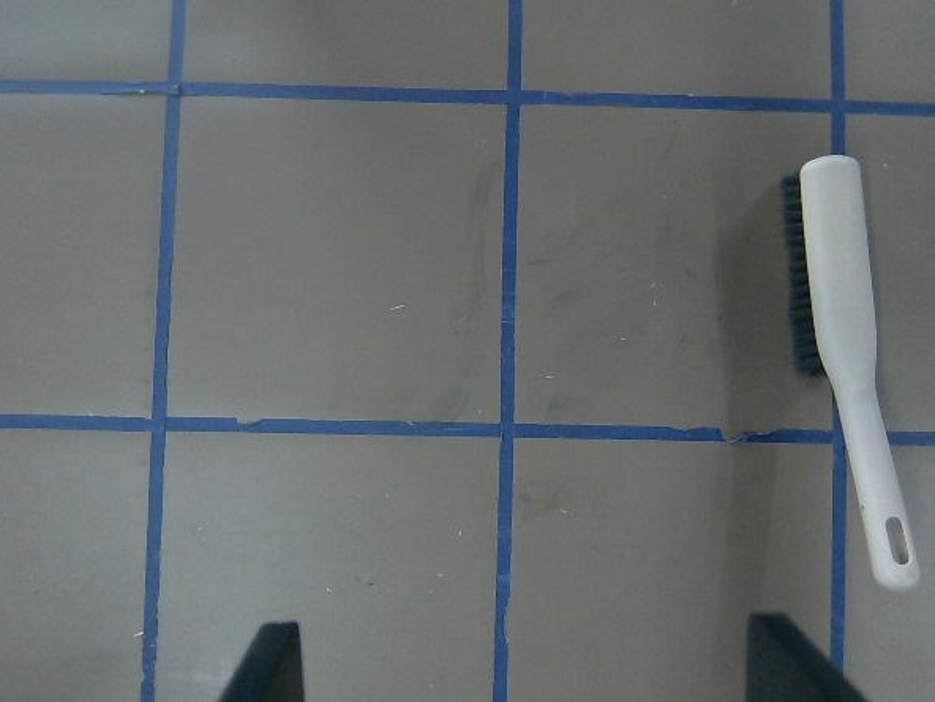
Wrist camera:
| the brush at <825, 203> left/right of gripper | Right |
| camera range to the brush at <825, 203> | 47.0 cm |
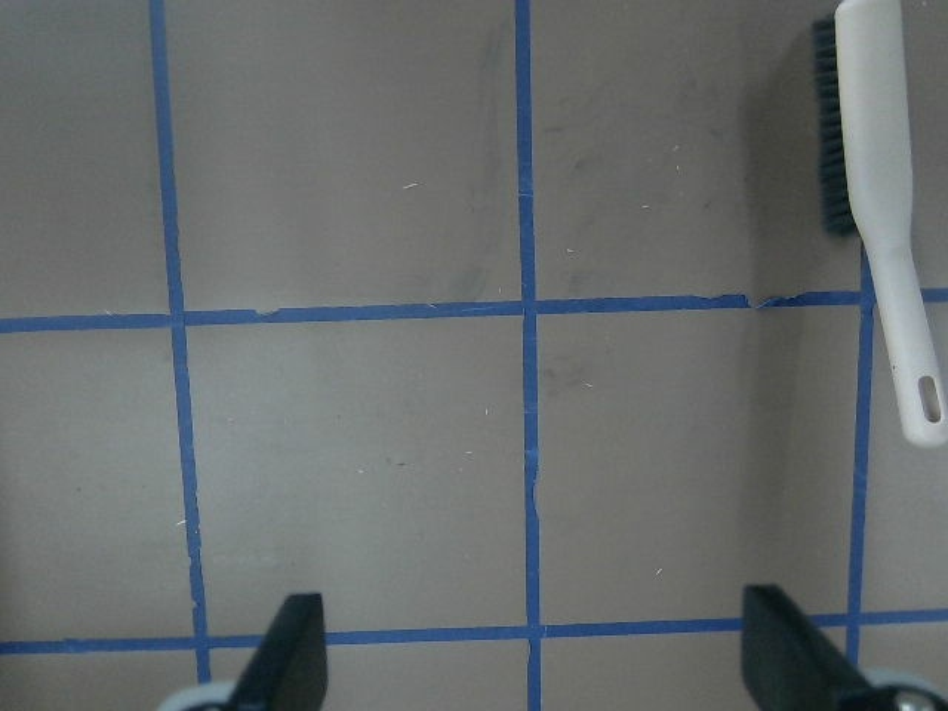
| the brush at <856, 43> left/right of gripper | Right |
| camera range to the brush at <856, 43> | 40.9 cm |
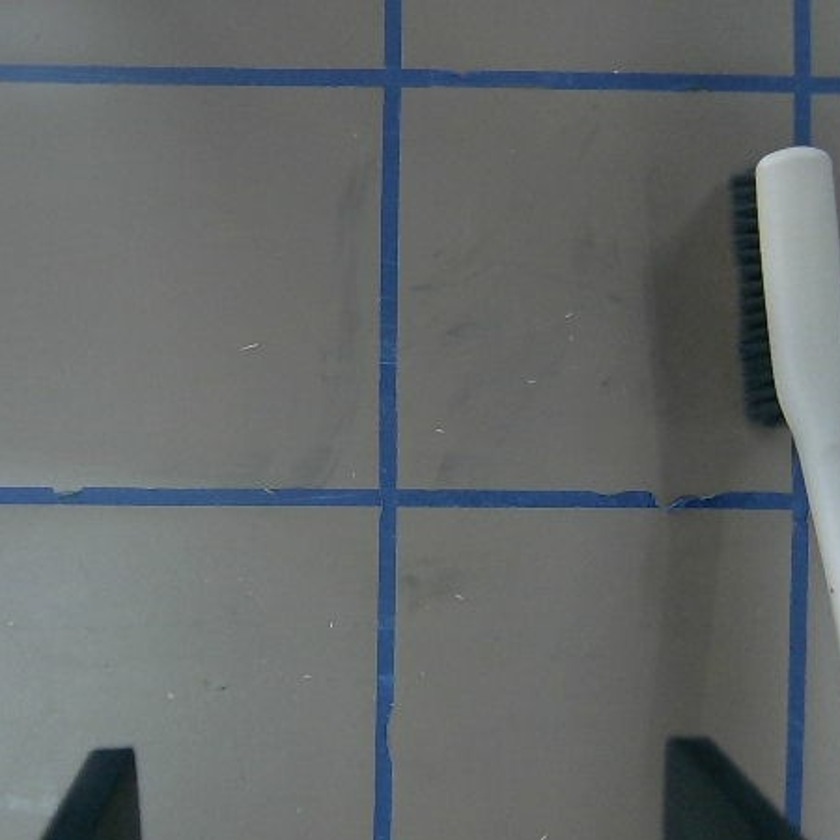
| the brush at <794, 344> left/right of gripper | Right |
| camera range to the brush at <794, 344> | 44.2 cm |
